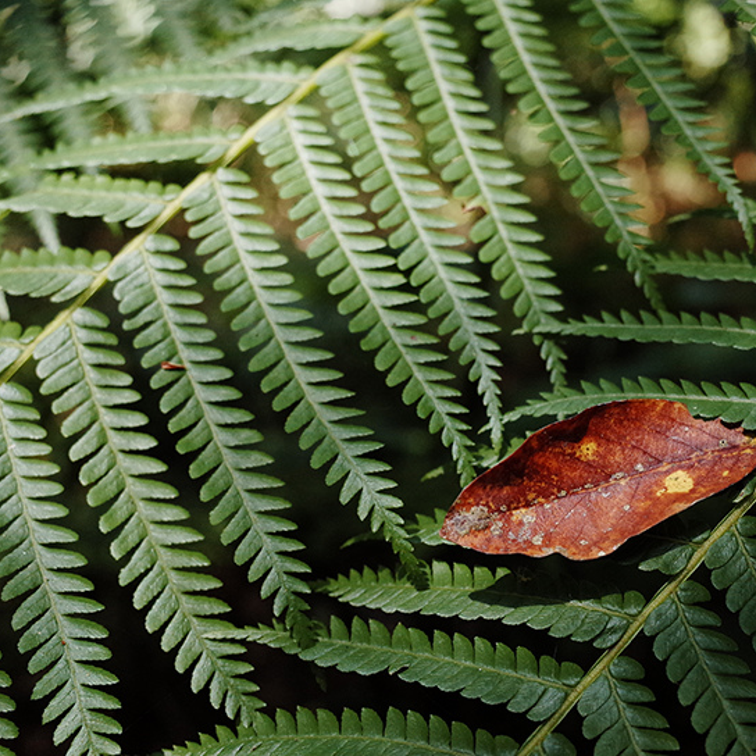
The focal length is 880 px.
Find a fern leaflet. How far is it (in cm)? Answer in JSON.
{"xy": [141, 506], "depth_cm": 21.1}
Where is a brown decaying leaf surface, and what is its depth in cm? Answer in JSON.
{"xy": [599, 478], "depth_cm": 20.7}
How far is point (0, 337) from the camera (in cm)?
22.9
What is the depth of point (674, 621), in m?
0.192
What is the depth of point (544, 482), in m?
0.208
